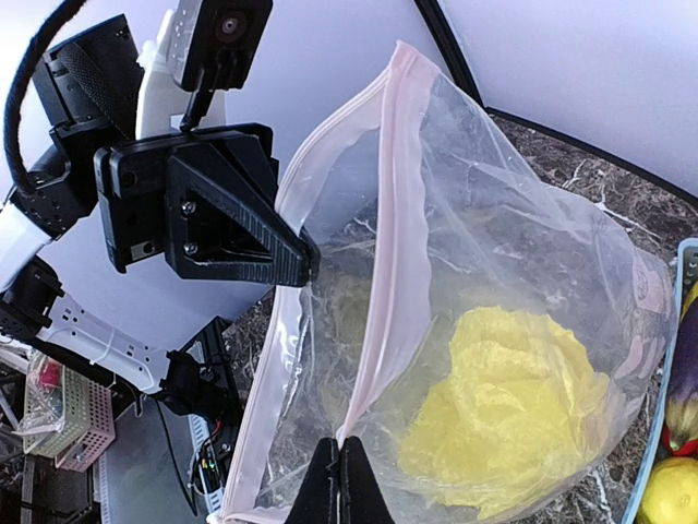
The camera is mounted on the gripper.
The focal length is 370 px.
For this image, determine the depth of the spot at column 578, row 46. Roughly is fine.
0.39 meters.
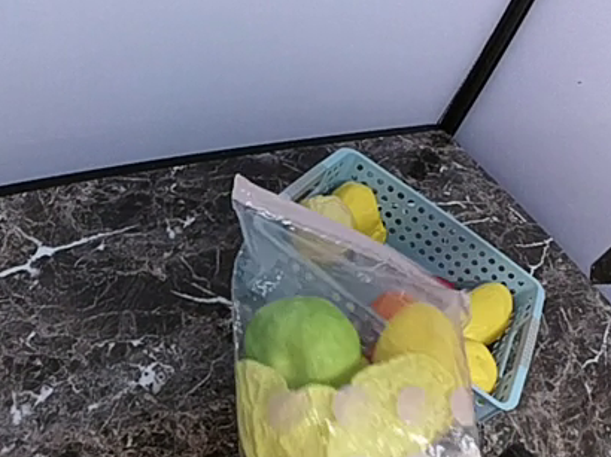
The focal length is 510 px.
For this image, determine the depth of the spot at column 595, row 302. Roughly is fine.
0.73 meters.
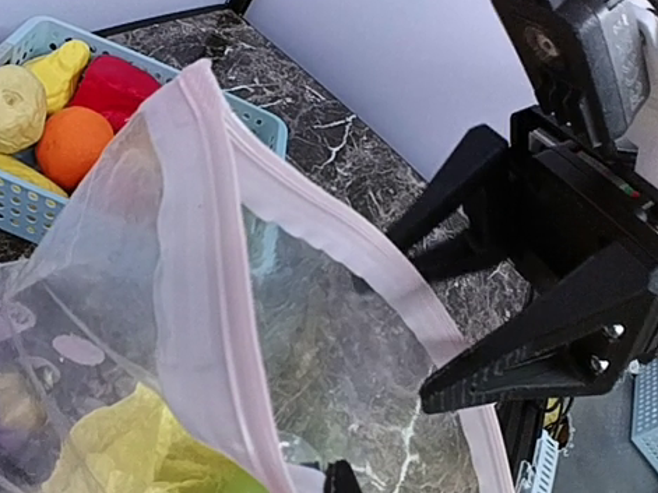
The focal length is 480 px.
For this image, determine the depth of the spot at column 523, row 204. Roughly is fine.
0.19 meters.
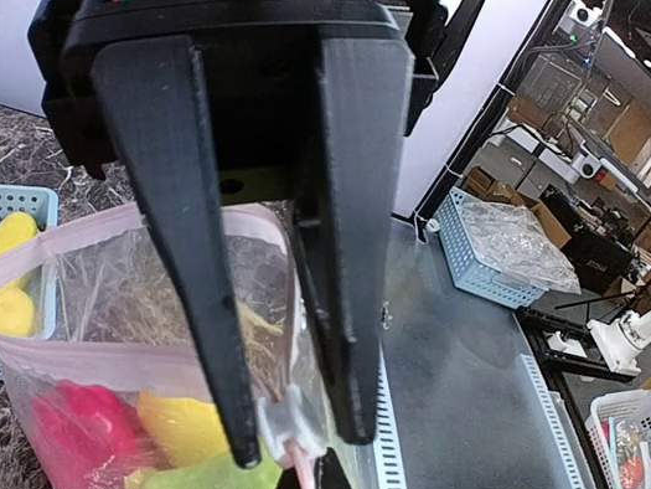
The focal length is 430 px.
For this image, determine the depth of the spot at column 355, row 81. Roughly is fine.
0.08 meters.
